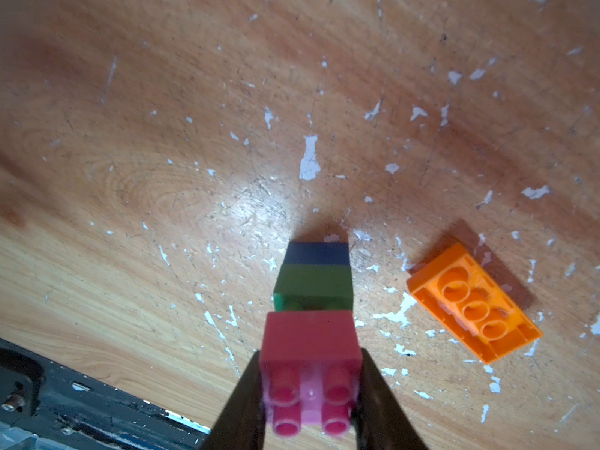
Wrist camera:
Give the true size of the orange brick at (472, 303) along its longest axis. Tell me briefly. It comes to about 6.6 centimetres.
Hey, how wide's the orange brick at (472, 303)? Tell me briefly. Close to 3.2 centimetres.
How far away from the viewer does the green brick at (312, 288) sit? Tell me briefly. Roughly 9.9 centimetres from the viewpoint.
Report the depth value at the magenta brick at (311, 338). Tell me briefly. Roughly 8.0 centimetres from the viewpoint.
